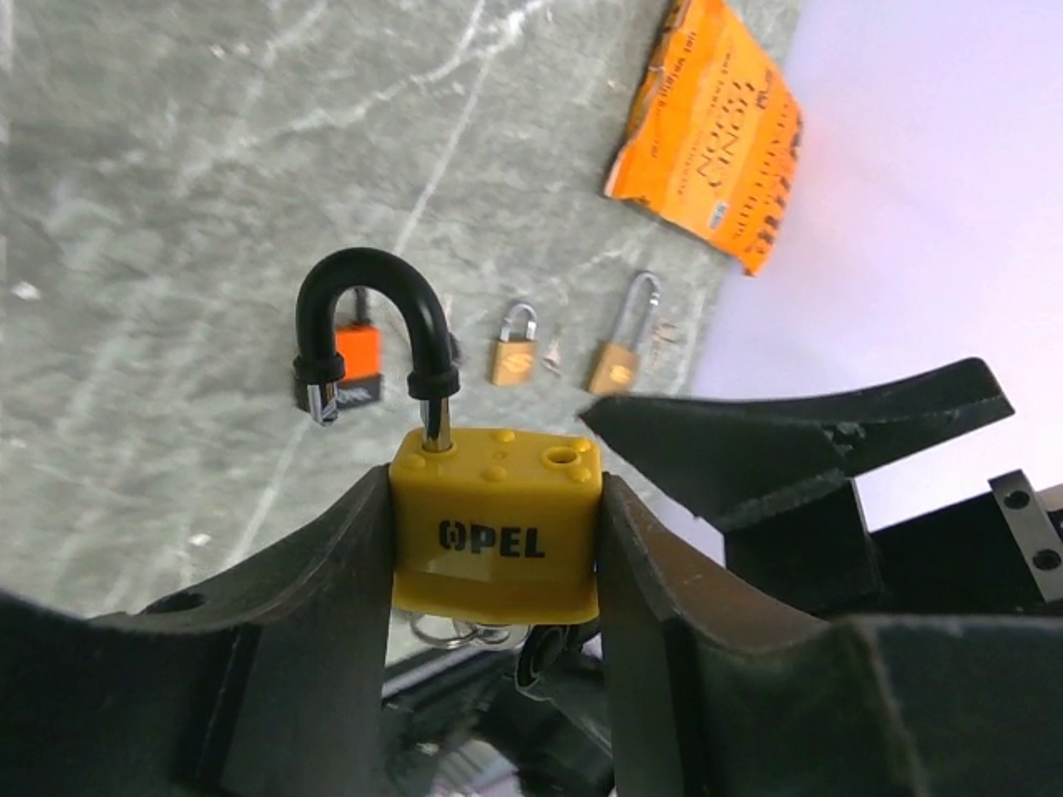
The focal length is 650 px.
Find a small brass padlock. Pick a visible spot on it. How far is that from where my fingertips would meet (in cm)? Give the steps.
Where the fingertips would meet: pixel (503, 480), depth ≈ 14.9 cm
Small brass padlock: pixel (515, 356), depth ≈ 45.0 cm
Ahead = object depth − fingertip depth = 45.0 − 14.9 = 30.1 cm
Right of the fingertips ≈ -0.4 cm
Down from the fingertips ≈ -5.0 cm
Distance = √(ahead² + right² + down²) = √(30.1² + (-0.4)² + (-5.0)²) = 30.5 cm
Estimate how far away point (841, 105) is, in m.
0.635
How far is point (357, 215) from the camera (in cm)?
33.7
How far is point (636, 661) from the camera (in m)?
0.086
